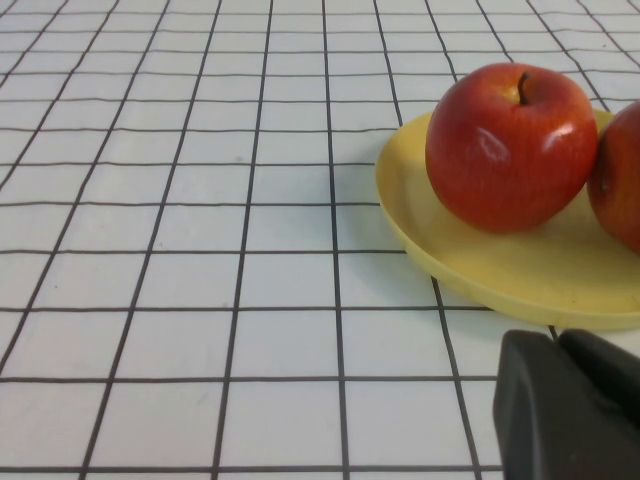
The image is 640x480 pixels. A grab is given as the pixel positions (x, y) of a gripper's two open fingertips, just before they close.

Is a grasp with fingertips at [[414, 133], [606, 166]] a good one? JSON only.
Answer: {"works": true}

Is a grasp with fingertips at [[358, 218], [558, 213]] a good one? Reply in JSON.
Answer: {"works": false, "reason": "misses"}

